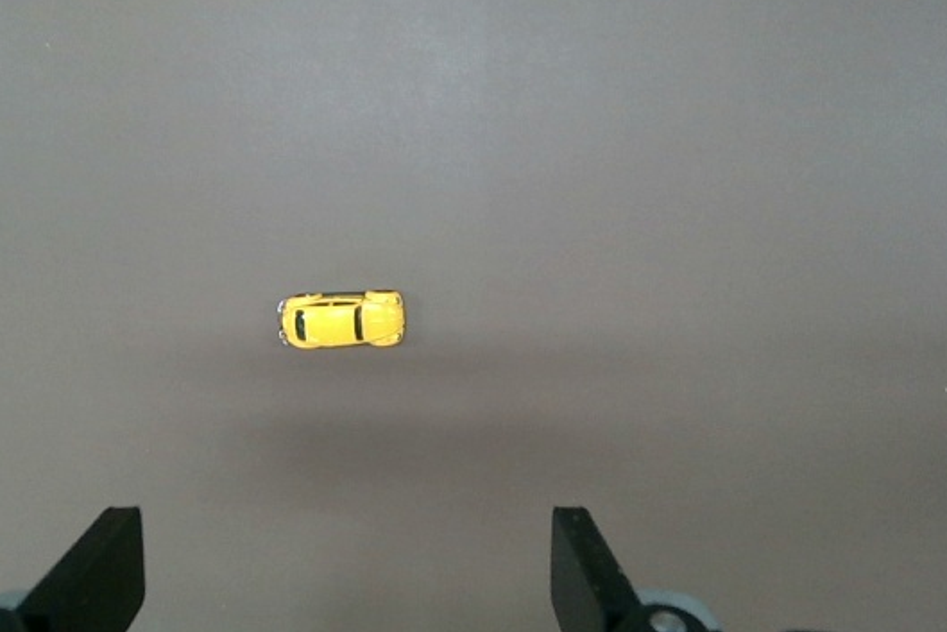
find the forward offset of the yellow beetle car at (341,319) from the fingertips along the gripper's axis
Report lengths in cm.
Roughly 41.7 centimetres ahead of the tips.
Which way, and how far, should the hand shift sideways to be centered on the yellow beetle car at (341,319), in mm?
Roughly 33 millimetres left for the yellow beetle car at (341,319).
